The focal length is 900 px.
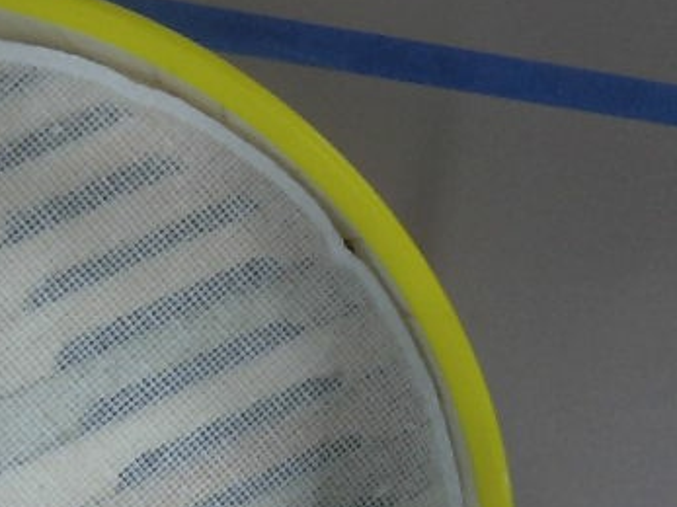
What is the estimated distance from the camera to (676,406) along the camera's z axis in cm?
22.0

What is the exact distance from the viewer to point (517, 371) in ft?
0.71

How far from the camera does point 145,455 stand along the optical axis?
18.5cm

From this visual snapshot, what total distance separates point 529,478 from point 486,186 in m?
0.07

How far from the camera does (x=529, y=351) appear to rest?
0.22m

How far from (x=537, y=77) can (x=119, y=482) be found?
132 mm

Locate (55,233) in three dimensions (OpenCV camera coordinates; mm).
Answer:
(-57, -4, 182)

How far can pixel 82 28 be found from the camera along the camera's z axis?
162 mm

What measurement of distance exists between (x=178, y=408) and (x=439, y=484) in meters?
0.06

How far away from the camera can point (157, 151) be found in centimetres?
18.3

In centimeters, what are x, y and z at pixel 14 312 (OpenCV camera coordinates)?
(-6.6, 1.2, 18.1)

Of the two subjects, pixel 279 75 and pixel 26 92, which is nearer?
pixel 26 92

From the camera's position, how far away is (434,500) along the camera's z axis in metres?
0.19

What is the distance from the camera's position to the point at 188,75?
0.541 feet

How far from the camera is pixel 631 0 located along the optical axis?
8.59 inches

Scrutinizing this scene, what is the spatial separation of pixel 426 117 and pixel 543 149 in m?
0.03

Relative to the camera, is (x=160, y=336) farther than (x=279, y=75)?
No

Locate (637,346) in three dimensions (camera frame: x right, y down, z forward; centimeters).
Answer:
(7.2, 2.2, 21.9)

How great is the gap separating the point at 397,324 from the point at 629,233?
0.07 m

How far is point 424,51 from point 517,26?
23 millimetres

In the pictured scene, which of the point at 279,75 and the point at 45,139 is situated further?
the point at 279,75
